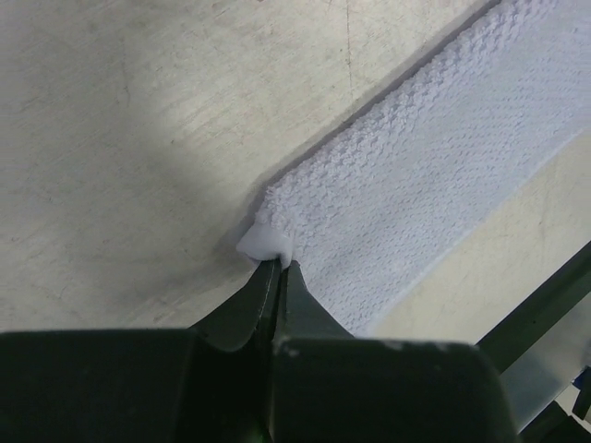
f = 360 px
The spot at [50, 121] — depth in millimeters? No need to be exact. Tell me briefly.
Maybe 96 mm.
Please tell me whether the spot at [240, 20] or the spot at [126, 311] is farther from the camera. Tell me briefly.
I think the spot at [126, 311].
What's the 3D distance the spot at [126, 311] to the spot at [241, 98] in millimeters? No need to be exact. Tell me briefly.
Looks like 89 mm.
